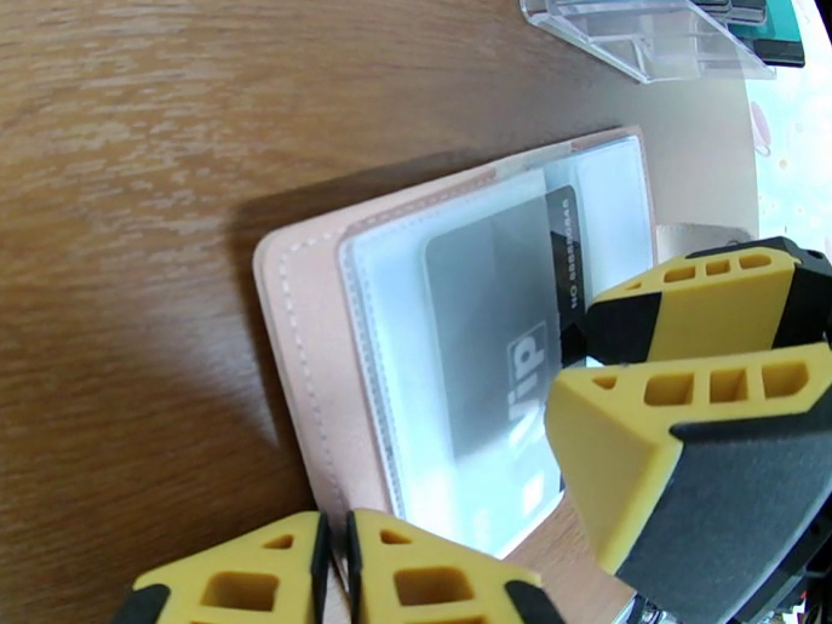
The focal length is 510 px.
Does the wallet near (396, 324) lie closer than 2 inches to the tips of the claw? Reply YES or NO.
YES
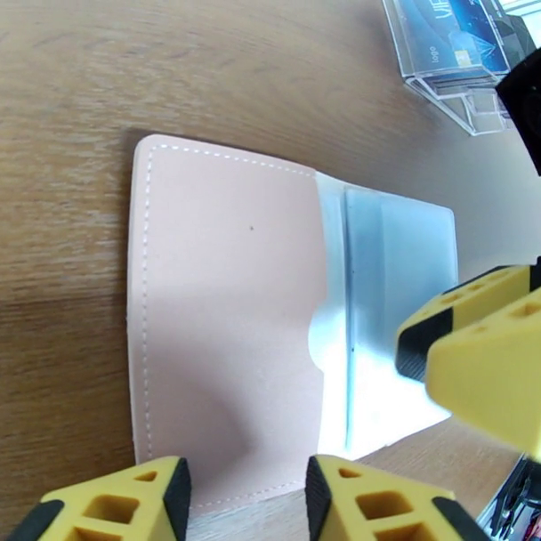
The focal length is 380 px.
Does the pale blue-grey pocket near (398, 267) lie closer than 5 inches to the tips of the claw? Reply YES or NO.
YES
